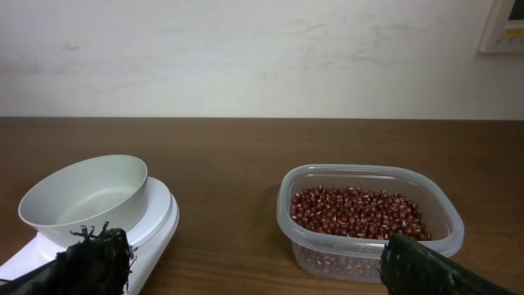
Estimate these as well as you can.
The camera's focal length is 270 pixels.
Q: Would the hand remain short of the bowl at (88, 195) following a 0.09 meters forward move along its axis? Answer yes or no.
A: Yes
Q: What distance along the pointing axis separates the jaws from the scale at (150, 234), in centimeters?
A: Around 14.5 centimeters forward.
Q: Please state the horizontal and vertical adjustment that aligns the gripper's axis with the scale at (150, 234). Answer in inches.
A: Go 4.6 inches to the left and 5.2 inches down.
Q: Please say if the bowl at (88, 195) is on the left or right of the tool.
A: Left.
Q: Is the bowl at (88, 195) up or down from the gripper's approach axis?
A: In the gripper's frame, pointing straight at the bowl at (88, 195) requires the gripper to move down.
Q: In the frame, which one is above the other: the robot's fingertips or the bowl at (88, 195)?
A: The bowl at (88, 195) appears above the robot's fingertips in the frame.
